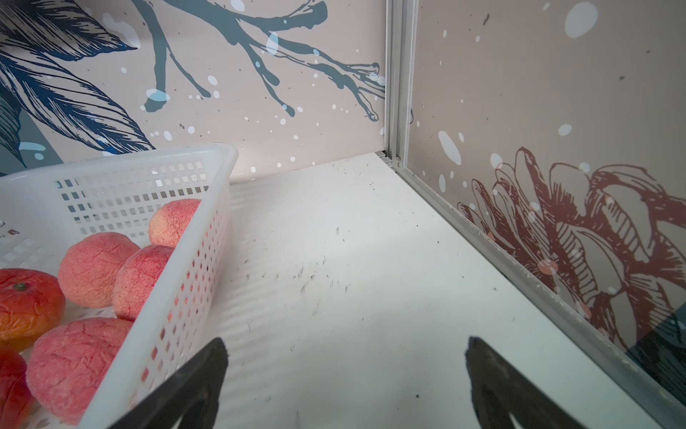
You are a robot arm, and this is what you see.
> gap between jaw tips and the pink peach at pixel column 170, row 221?
about 9.5 inches
> Left of the end effector or right of it, where's the white basket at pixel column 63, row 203?
left
> Looking down the gripper's axis, how far ahead of the tips is the white basket?
about 7.6 inches
